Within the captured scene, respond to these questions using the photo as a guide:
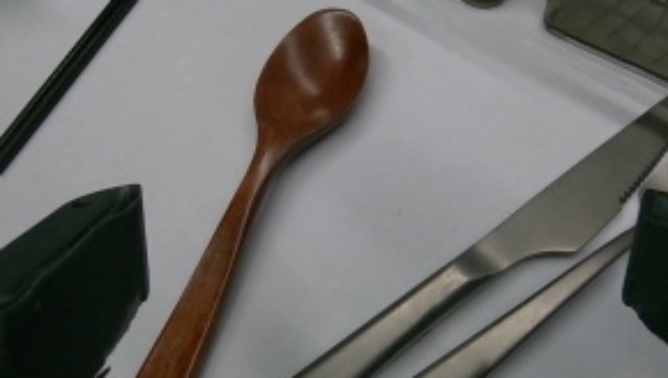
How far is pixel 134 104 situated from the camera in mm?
208

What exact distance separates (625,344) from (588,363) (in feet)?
0.038

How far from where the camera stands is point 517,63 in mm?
201

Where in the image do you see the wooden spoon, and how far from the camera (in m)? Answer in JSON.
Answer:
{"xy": [247, 199], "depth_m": 0.161}

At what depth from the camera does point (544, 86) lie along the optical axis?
191mm

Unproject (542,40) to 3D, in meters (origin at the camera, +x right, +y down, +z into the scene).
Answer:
(0.088, -0.063, 0.207)

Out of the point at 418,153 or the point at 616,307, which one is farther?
the point at 418,153

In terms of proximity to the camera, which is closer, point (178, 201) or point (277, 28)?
point (178, 201)

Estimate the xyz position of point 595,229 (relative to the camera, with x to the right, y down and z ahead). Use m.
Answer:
(0.079, 0.012, 0.151)

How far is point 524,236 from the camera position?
0.500 feet

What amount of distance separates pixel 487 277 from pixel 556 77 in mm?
95

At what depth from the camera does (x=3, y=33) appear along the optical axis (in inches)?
9.85

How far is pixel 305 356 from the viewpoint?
13.9 cm

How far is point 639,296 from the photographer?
0.281 ft

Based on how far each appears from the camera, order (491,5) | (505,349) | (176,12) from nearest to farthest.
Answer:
(505,349) < (491,5) < (176,12)

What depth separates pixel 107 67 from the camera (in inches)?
8.84

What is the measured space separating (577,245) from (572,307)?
0.019m

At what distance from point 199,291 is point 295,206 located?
0.138ft
